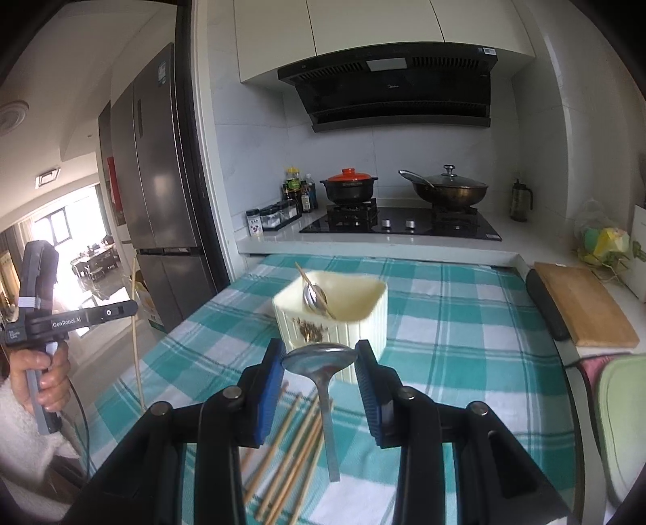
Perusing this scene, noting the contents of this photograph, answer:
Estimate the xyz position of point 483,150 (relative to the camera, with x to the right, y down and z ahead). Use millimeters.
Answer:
(797, -621, 885)

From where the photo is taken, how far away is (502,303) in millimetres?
464

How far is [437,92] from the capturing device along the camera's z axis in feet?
2.441

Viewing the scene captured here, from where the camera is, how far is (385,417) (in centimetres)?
6.5

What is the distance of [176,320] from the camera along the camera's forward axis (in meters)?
1.462

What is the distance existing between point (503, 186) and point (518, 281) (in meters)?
0.700

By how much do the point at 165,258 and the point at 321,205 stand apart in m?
0.933

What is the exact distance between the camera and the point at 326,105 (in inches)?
37.83

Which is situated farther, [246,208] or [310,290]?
[246,208]

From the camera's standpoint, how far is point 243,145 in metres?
0.932

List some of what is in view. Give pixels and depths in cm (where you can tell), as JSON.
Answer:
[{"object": "cream utensil holder", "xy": [355, 318]}, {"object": "metal spoon", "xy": [321, 357], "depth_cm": 10.8}, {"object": "checked table", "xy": [464, 323], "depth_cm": 44.2}]

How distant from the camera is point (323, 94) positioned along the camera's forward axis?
911 mm

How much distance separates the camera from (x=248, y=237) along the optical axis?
3.297 ft

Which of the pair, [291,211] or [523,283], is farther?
[291,211]

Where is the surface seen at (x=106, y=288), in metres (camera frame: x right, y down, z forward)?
(-4.037, 0.182, 3.449)

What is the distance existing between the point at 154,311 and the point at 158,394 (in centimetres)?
172.2

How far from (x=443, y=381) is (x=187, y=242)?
1118 mm

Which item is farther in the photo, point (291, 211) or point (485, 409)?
point (291, 211)
